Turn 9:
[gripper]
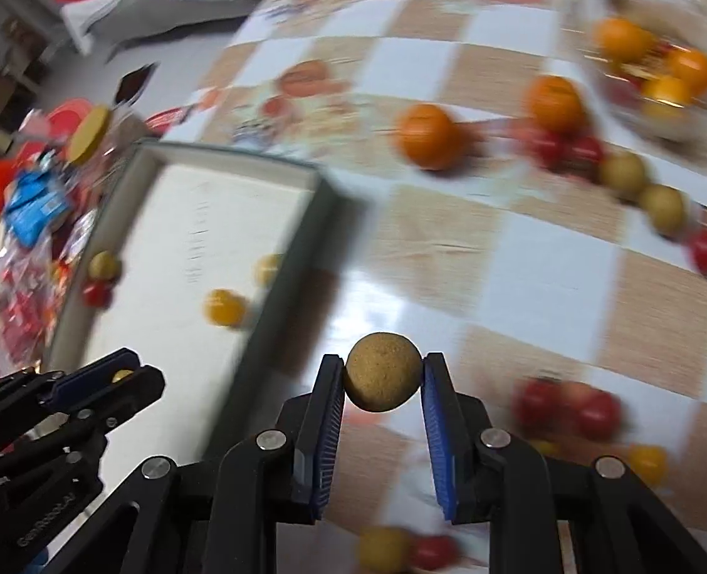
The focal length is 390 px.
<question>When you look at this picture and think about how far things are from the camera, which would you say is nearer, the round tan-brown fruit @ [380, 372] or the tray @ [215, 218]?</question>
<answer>The round tan-brown fruit.</answer>
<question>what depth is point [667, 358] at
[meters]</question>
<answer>0.140 metres.</answer>
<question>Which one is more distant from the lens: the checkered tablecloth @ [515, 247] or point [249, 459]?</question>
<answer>The checkered tablecloth @ [515, 247].</answer>
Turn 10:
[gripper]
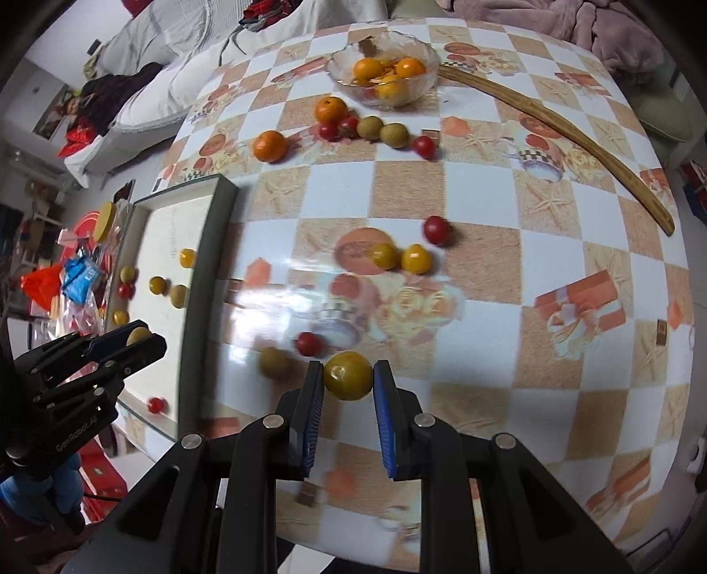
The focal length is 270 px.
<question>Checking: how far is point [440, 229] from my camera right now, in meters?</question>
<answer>0.190 metres.</answer>
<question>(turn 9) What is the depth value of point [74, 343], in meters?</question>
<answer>0.284 metres.</answer>
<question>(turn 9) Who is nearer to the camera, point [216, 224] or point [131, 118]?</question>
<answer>Point [216, 224].</answer>
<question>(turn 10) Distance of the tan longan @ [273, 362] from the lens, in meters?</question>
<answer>0.212 metres.</answer>
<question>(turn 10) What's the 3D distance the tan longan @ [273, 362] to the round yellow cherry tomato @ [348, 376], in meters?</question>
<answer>0.117 metres.</answer>
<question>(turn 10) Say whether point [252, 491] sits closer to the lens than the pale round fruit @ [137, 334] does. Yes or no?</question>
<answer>Yes.</answer>
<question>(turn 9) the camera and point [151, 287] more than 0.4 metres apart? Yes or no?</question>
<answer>No.</answer>
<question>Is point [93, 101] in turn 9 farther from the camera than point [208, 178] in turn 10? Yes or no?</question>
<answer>Yes.</answer>
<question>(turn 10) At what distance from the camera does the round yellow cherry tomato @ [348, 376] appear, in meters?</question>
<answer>0.114 metres.</answer>
